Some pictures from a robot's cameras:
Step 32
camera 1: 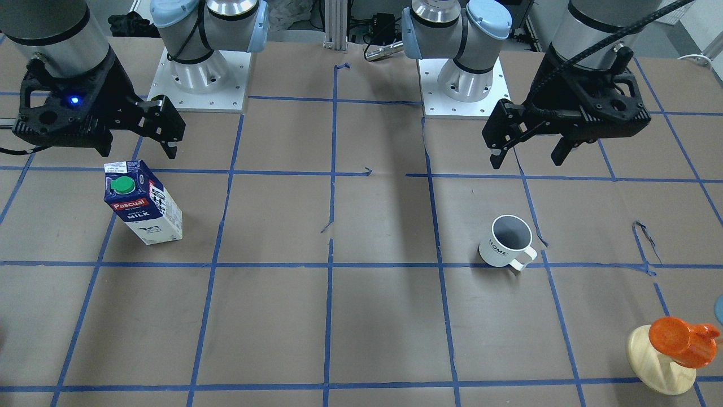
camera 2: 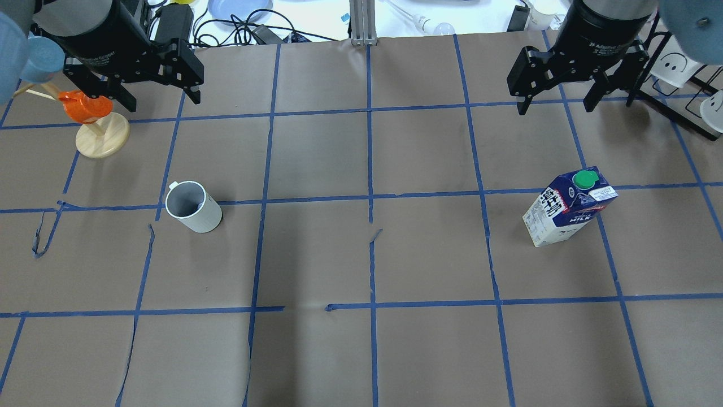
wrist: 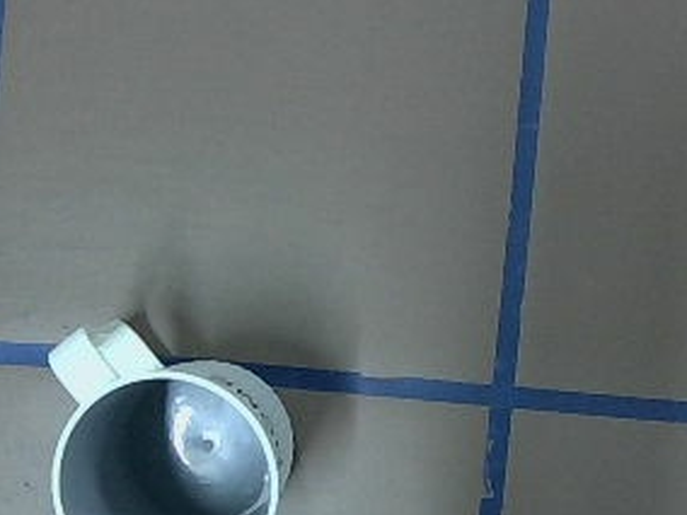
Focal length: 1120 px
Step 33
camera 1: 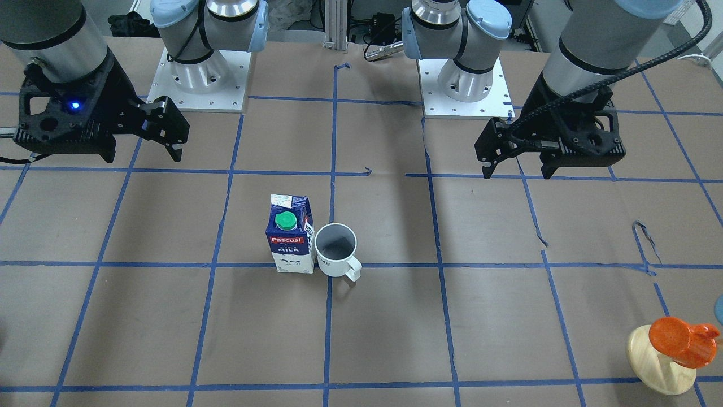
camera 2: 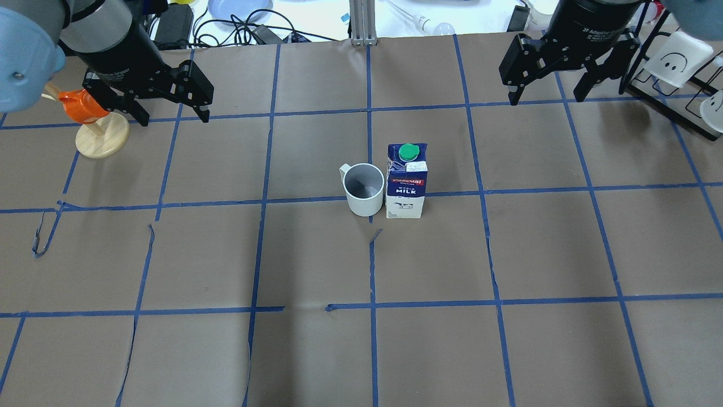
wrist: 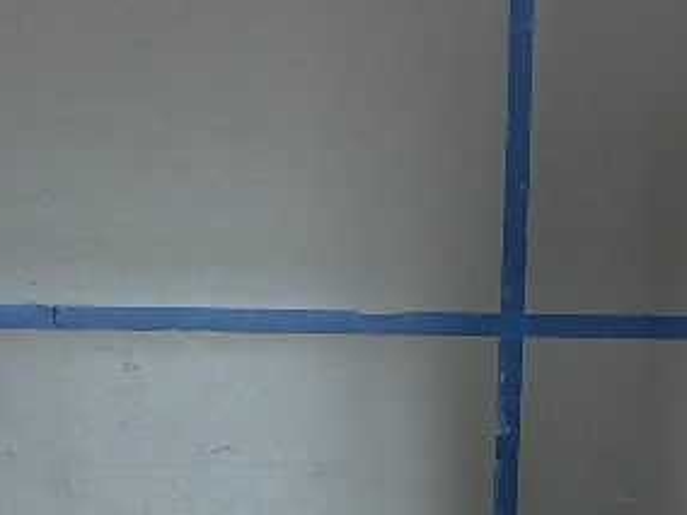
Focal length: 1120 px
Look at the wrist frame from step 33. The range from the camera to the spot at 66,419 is 469mm.
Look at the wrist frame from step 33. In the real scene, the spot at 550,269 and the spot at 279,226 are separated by 112mm, point to point.
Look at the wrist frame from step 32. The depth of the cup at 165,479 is 499mm.
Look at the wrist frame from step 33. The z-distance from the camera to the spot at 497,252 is 458mm.
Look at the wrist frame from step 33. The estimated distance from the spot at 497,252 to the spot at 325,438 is 105mm.
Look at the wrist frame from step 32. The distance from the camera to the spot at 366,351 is 498mm.
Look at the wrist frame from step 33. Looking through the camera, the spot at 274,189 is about 460mm away.
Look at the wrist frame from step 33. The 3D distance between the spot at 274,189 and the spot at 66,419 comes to 129mm.
